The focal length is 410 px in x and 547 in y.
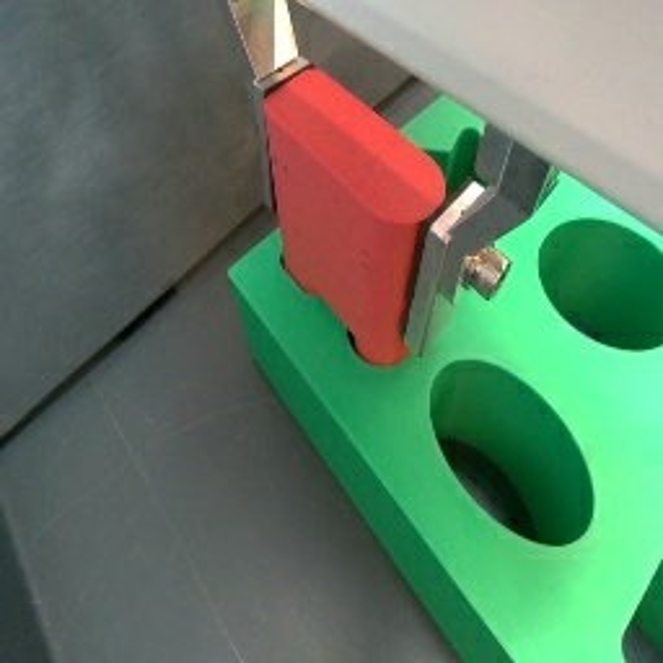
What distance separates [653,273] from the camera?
0.167 metres

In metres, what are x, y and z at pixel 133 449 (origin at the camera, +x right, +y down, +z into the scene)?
(-0.094, 0.043, 0.199)

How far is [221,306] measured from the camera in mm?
236

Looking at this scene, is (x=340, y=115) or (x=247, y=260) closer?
(x=340, y=115)

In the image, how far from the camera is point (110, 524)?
18.2 centimetres

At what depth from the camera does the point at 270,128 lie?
0.452 feet

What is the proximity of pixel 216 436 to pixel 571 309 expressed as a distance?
0.185 meters

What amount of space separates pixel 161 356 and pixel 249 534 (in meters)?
0.094

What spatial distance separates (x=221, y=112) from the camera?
9.92 inches

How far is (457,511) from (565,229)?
4.47 inches

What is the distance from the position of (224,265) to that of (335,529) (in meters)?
0.140

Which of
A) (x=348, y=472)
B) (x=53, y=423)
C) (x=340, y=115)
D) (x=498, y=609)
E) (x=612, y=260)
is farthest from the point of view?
(x=53, y=423)

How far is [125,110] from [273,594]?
20.6 centimetres

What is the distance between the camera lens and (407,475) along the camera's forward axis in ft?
0.429

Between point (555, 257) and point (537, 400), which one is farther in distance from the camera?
point (555, 257)

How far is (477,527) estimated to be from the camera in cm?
12.2

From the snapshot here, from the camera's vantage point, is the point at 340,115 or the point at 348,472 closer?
the point at 340,115

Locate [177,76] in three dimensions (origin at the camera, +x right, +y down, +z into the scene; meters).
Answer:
(-0.087, -0.115, 0.239)

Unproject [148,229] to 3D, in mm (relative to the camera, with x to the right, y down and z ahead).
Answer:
(-101, -46, 234)

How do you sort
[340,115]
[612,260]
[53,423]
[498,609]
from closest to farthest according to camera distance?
[498,609]
[340,115]
[612,260]
[53,423]

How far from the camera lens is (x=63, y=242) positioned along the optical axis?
214 millimetres

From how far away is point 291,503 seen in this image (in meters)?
0.180

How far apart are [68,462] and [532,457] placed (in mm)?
211
